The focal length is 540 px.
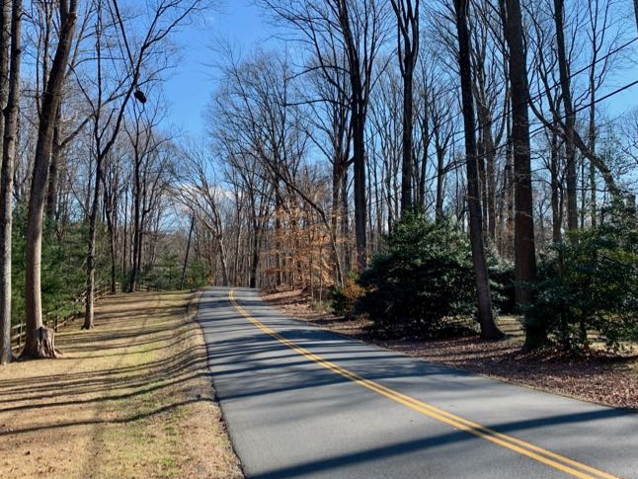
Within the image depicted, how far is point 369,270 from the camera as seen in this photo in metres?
20.2

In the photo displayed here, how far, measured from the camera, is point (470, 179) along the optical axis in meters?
17.0

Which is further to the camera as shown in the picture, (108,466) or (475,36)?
(475,36)

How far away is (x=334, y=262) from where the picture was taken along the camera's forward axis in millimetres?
38821

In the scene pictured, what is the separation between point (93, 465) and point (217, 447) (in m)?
1.40

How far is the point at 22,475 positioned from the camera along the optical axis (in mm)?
5830

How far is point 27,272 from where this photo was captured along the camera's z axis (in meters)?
15.4

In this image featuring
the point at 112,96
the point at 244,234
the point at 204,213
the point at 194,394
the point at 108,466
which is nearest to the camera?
the point at 108,466

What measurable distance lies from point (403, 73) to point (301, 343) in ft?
44.2

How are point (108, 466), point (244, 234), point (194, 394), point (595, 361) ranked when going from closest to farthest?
point (108, 466) < point (194, 394) < point (595, 361) < point (244, 234)

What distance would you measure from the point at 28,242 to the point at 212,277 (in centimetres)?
5671

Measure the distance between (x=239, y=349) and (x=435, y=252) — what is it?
741cm

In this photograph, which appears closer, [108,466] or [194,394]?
[108,466]

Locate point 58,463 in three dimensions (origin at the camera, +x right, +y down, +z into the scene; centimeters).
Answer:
(-302, 260, 622)

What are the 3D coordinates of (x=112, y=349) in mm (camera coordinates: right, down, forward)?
(-6850, 3626, 17734)

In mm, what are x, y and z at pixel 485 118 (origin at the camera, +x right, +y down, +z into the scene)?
(8567, -6263, 27821)

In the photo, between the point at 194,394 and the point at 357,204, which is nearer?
the point at 194,394

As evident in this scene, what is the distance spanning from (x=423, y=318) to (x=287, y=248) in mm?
23536

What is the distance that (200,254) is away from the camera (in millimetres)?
76259

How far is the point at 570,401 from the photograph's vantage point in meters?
8.44

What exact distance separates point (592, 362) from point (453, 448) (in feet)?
24.3

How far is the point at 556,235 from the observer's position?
927 inches

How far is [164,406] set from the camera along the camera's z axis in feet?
29.8
